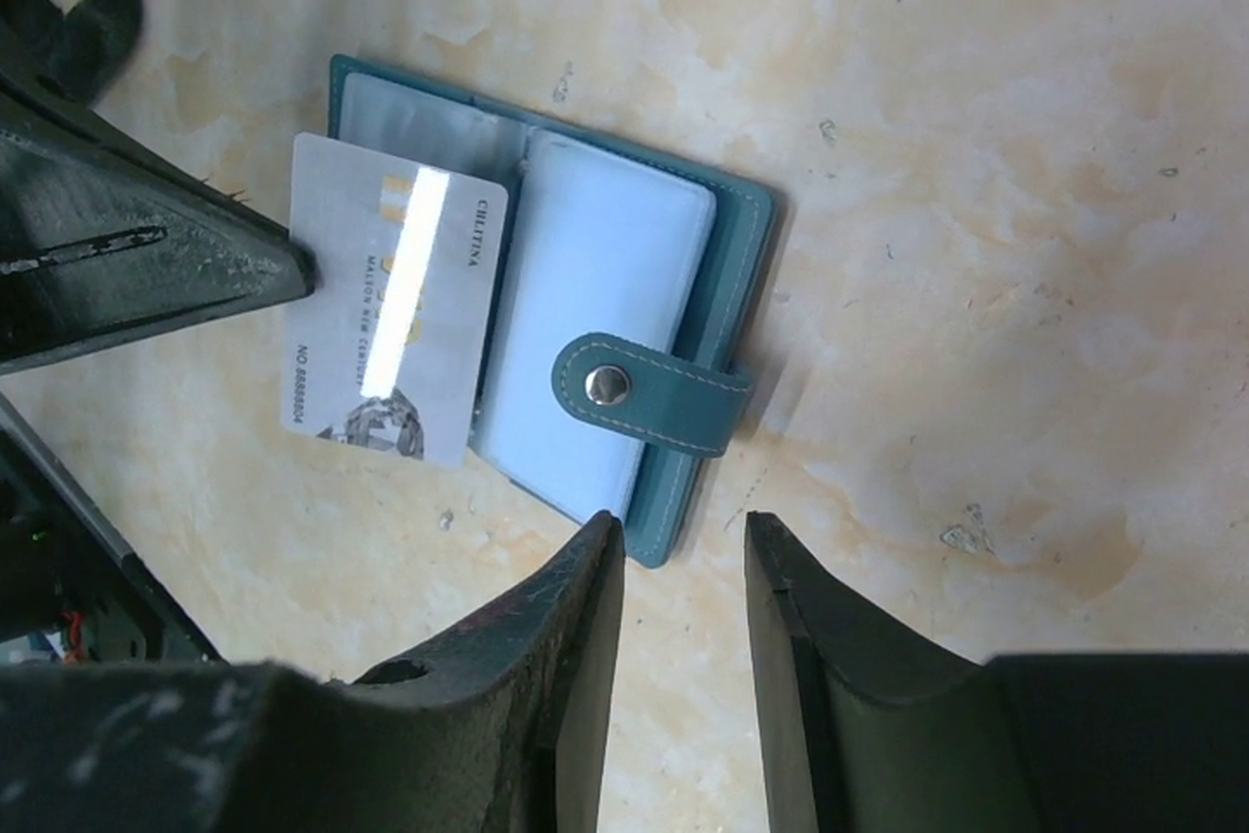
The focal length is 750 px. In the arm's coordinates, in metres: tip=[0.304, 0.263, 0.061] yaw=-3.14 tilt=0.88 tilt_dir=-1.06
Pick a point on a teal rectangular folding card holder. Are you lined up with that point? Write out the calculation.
Teal rectangular folding card holder: at (611, 403)
Where the gripper would land, going straight down: (783, 481)
Offset right in the image ~ -0.026 m
Offset up in the image ~ 0.021 m
Image right, in the arm's axes = (cos(yaw), sin(yaw)) = (cos(-3.14), sin(-3.14)) = (-1.000, -0.002)
Image up, in the arm's axes = (-sin(yaw), cos(yaw)) = (0.002, -1.000)
Move = offset right * image right + offset up * image up = -0.026 * (-1.000, -0.002) + 0.021 * (0.002, -1.000) = (0.026, -0.021) m
Target = tip + move = (0.304, 0.263) + (0.026, -0.021) = (0.330, 0.242) m
Length of the move = sqrt(0.026**2 + (-0.021)**2) = 0.033 m
Lined up (within 0.02 m)? 0.033 >= 0.02, so no
